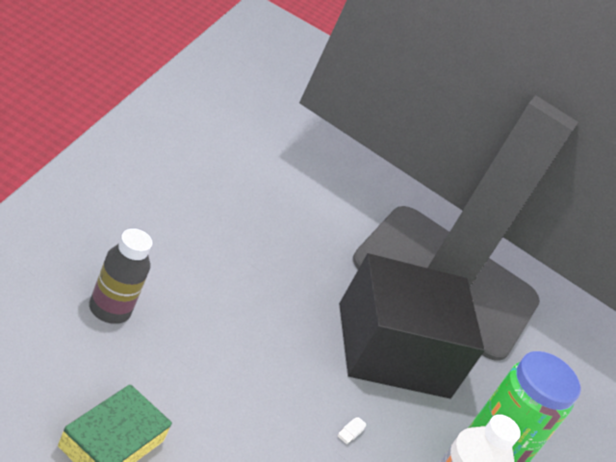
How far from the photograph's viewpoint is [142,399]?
1.08m

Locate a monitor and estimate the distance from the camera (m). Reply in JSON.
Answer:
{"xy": [486, 138], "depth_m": 1.323}

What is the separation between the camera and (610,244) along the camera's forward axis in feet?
4.30

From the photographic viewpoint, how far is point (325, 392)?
1.22m

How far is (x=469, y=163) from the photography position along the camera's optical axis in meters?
1.35

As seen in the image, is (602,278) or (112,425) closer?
(112,425)

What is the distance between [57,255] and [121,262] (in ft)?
0.39

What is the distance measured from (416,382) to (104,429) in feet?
1.23

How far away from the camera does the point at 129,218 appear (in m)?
1.30

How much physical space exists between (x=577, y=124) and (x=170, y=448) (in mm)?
560

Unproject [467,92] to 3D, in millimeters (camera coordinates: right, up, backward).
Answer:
(180, 156, -1309)

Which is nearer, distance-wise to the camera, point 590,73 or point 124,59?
point 590,73

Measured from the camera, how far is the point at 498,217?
4.363 feet

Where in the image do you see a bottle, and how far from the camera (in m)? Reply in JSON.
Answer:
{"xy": [121, 278], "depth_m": 1.135}

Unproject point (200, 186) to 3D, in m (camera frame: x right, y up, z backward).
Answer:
(-0.129, 0.054, -1.394)

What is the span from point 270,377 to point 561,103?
17.06 inches

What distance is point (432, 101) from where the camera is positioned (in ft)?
4.37

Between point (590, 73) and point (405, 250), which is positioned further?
point (405, 250)

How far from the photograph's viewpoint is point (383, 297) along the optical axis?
123.3 centimetres
